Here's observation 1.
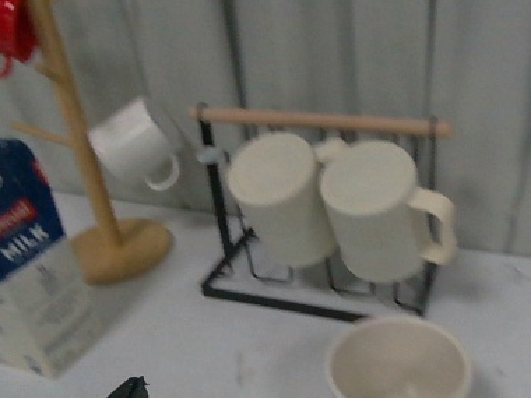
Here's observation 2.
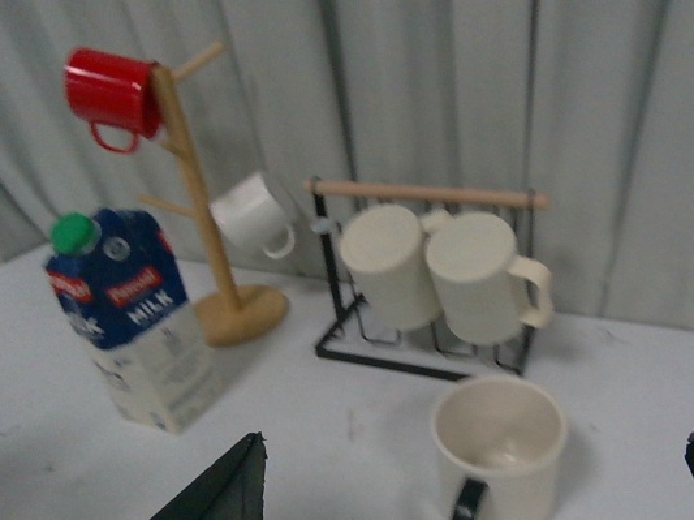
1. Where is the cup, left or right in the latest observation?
right
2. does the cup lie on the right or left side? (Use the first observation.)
right
